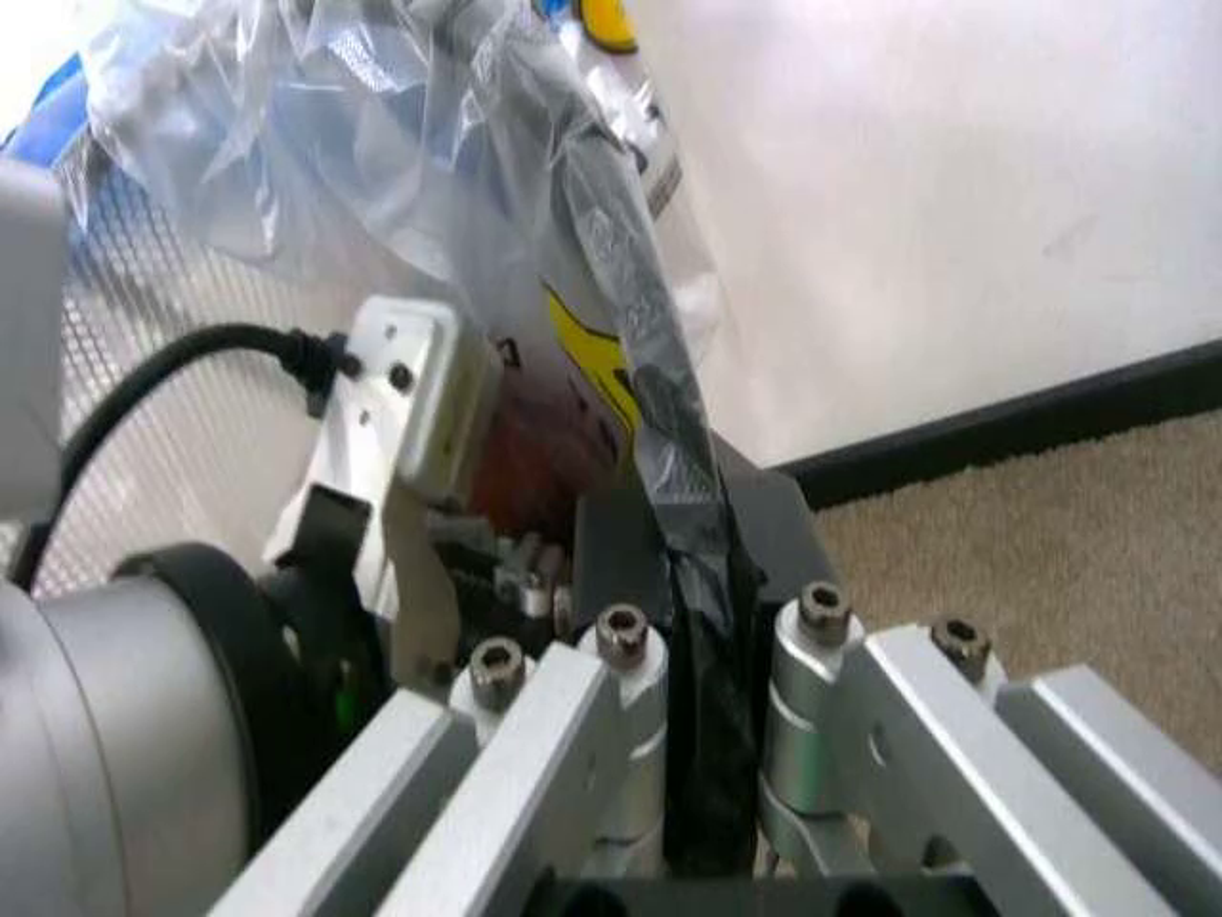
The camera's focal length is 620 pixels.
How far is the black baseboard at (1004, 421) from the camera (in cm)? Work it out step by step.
Actual span ≈ 4.2 cm
Edges: (1000, 403), (1013, 455)
Apparent span = √((1013 - 1000)² + (455 - 403)²) = 54 px
Depth = focal length × actual span / apparent span = 620 × 4.2 / 54 = 48.2 cm
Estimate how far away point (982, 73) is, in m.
0.359
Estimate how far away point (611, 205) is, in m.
0.094
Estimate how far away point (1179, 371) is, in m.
0.467
